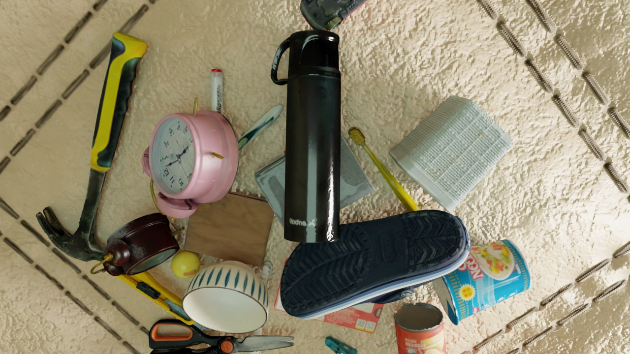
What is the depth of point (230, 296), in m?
0.594
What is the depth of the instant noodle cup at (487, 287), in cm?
60.1
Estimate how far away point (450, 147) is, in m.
0.507
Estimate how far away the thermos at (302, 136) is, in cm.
54.8
